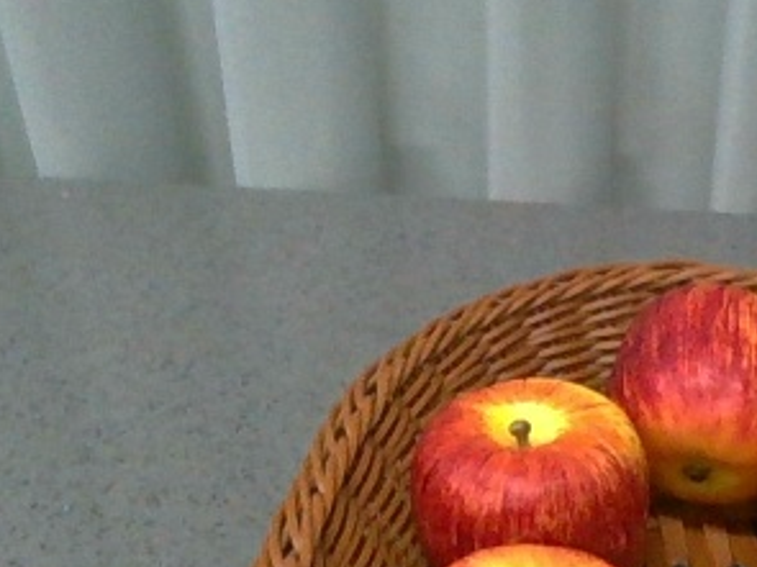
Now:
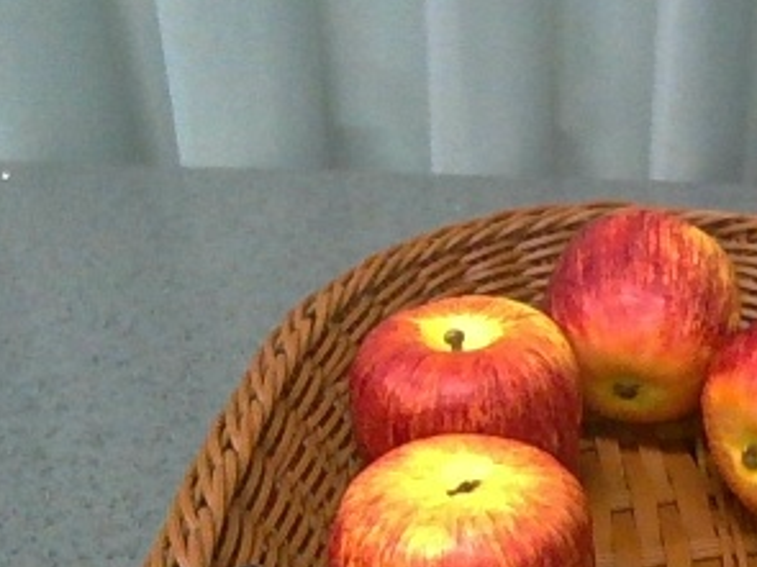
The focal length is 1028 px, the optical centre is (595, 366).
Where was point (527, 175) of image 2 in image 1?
[585, 203]
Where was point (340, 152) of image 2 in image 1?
[396, 171]
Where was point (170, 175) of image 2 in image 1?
[227, 197]
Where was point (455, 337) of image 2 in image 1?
[521, 428]
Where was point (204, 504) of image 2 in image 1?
out of view
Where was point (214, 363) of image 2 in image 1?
[270, 412]
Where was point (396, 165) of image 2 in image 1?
[452, 186]
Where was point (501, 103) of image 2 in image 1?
[562, 130]
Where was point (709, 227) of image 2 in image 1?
out of view
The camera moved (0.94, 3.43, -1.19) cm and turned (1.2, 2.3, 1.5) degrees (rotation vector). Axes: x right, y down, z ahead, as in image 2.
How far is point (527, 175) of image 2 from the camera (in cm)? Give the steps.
In image 1: (585, 203)
Lens distortion: small
With the camera's turn undone = (585, 203) rotated by (-1.2, -2.3, -1.5) degrees = (540, 226)
Shift in y = 226 - 175 = 51 px
Pixels from centre = 226 - 366 = -140 px
Depth = (focal length × move down - pixels from centre × move ahead) / shift = (1028 × 3.43 - (-140) × (-1.19)) / 51 = (3526.04 - 166.6) / 51 = 3359.44 / 51 = 65.9 cm
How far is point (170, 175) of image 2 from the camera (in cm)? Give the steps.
In image 1: (227, 197)
Lens distortion: small
With the camera's turn undone = (227, 197) rotated by (-1.2, -2.3, -1.5) degrees = (177, 227)
Shift in y = 227 - 175 = 52 px
Pixels from centre = 227 - 366 = -139 px
Depth = (focal length × move down - pixels from centre × move ahead) / shift = (1028 × 3.43 - (-139) × (-1.19)) / 52 = (3526.04 - 165.41) / 52 = 3360.63 / 52 = 64.6 cm
